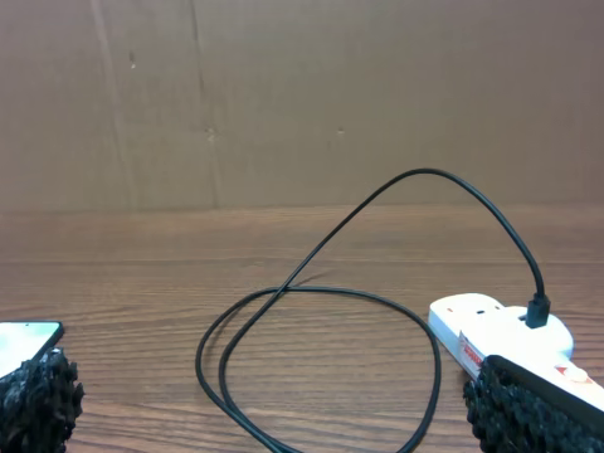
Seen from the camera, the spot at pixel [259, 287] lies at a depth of forty-five centimetres.
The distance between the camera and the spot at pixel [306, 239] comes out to fifty-four centimetres.
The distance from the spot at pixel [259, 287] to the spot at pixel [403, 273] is sixteen centimetres.
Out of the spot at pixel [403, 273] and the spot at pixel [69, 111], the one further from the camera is the spot at pixel [69, 111].
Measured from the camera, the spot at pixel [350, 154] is sixty centimetres away.
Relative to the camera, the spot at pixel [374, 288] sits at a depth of forty-four centimetres.
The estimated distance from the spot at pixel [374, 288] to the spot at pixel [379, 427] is seventeen centimetres.
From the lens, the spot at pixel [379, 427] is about twenty-nine centimetres away.
